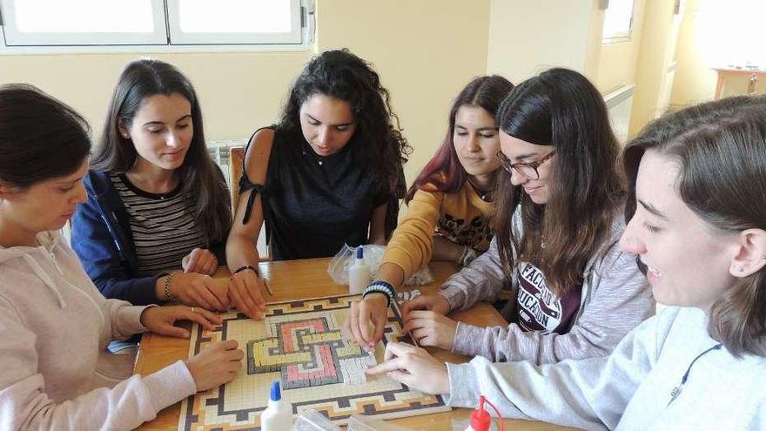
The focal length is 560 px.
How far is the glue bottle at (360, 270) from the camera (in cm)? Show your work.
Opposite edges: (358, 246), (360, 294)
Physical size ≈ 11.3 cm
Size in the image = sqrt((360 - 358)^2 + (294 - 246)^2) = 48 px
Depth = focal length * physical size / size in the image = 560 * 11.3 / 48 = 131.8 cm
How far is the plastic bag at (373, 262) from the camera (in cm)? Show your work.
Opposite edges: (327, 268), (429, 269)
Physical size ≈ 26.8 cm
Size in the image = sqrt((429 - 327)^2 + (269 - 268)^2) = 102 px
Depth = focal length * physical size / size in the image = 560 * 26.8 / 102 = 147.1 cm
